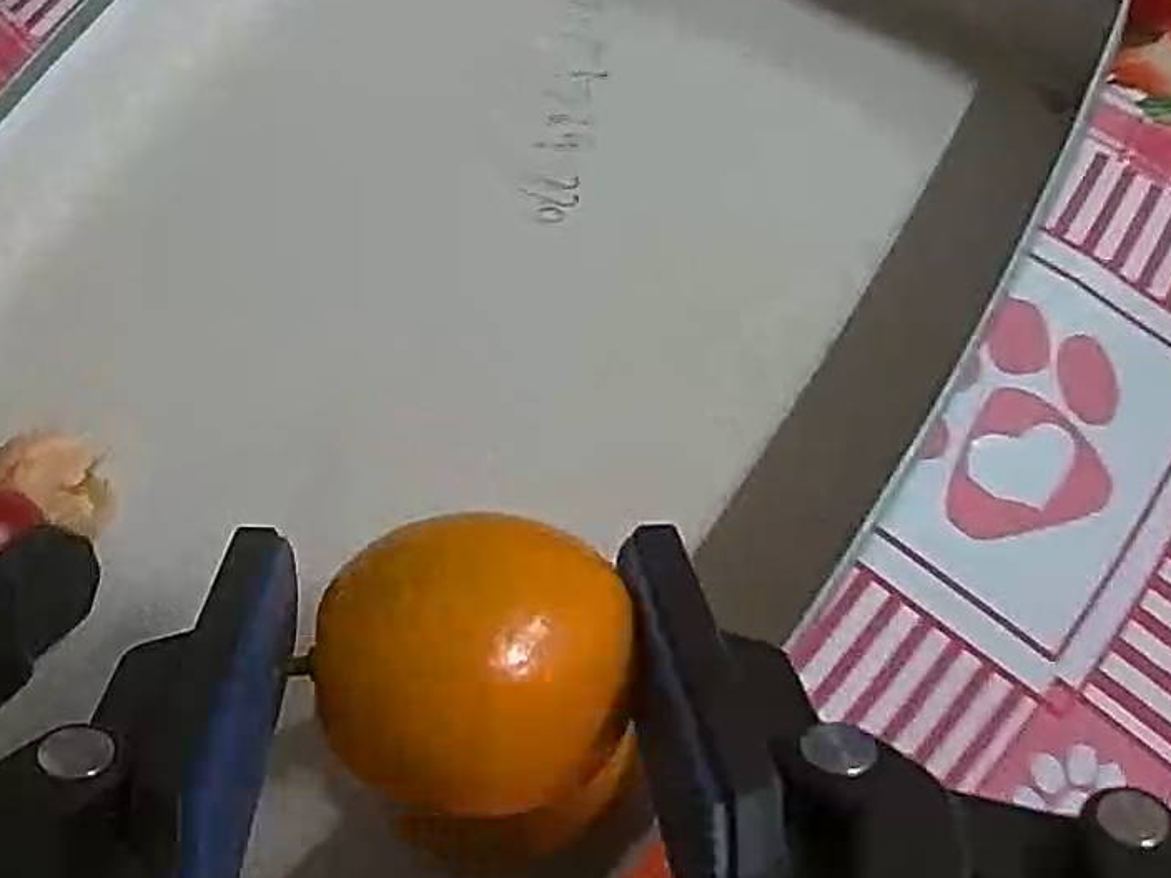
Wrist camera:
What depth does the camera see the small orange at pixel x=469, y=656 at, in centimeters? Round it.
9

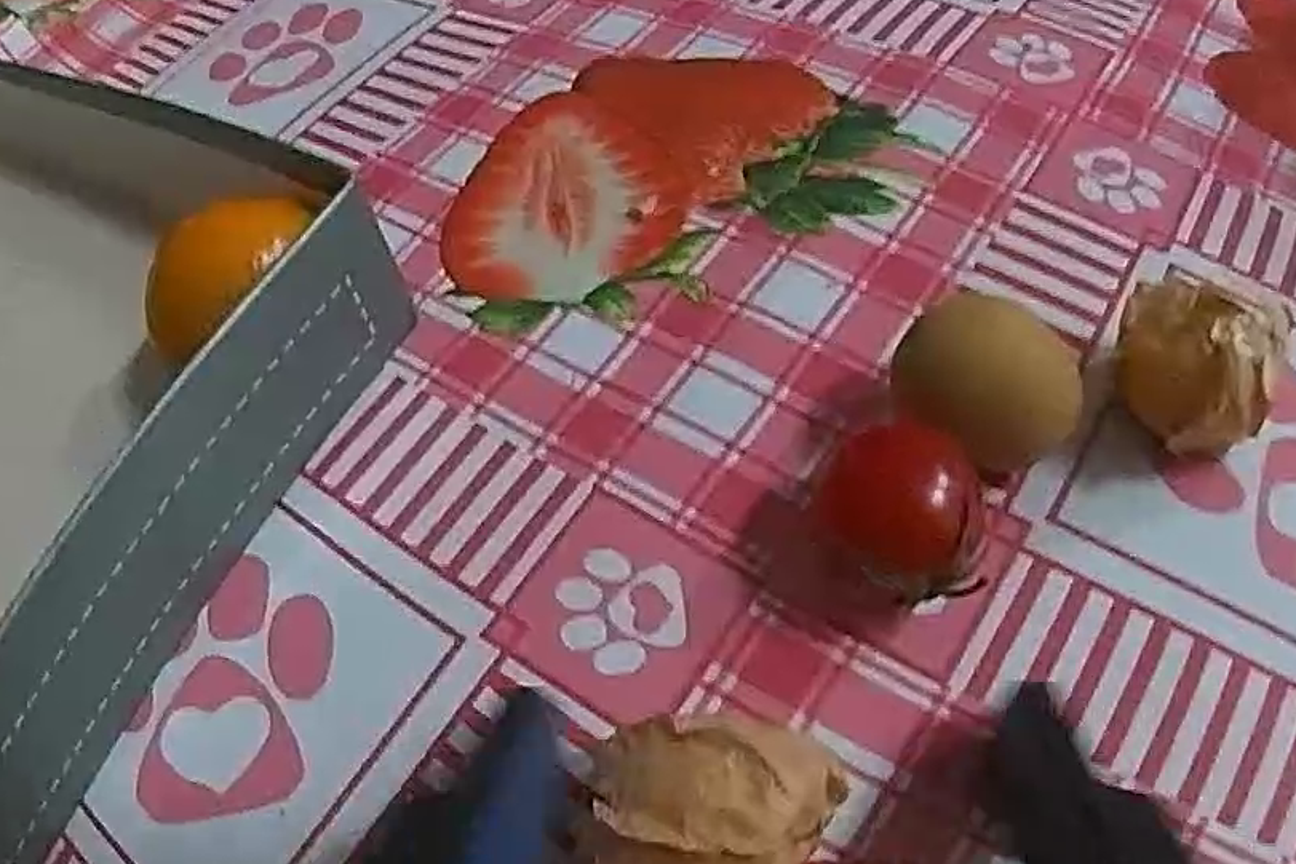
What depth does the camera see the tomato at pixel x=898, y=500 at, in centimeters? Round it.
12

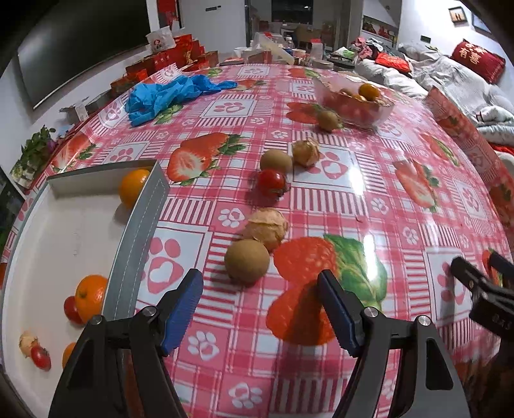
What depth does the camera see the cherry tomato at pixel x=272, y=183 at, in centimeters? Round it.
15

